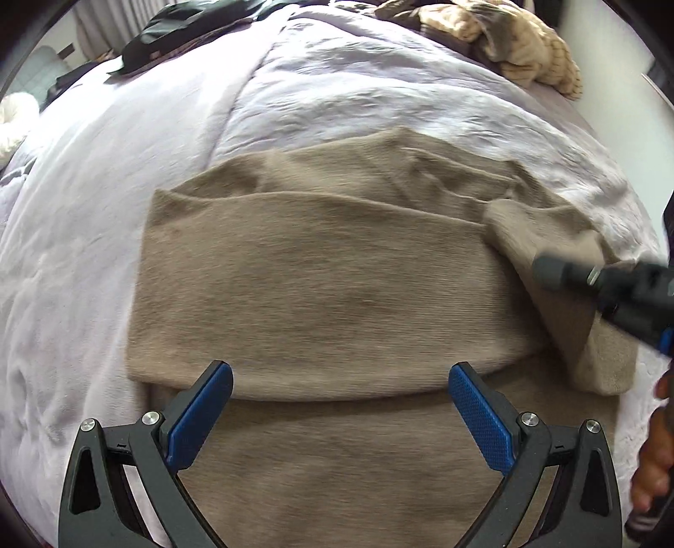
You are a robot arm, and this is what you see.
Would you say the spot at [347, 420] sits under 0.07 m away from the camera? Nope.
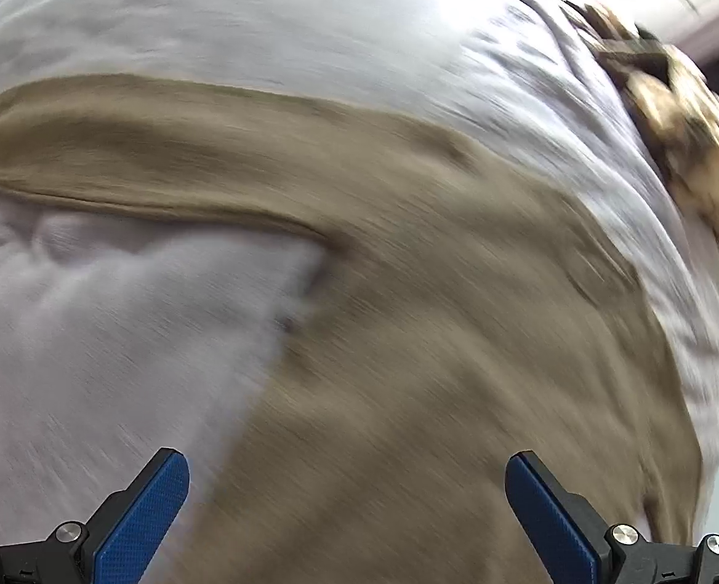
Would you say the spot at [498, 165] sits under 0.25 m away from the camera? Nope.
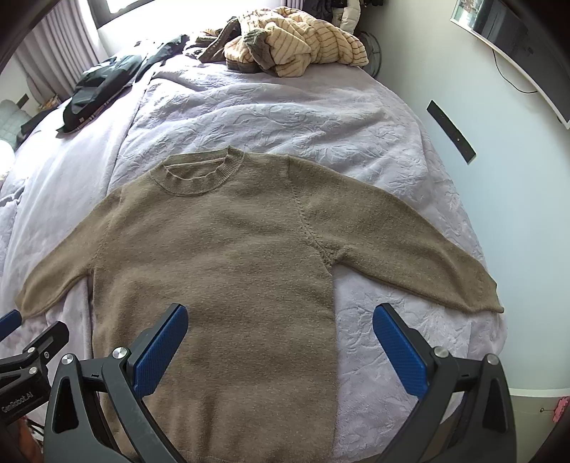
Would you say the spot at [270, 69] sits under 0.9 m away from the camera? Yep.
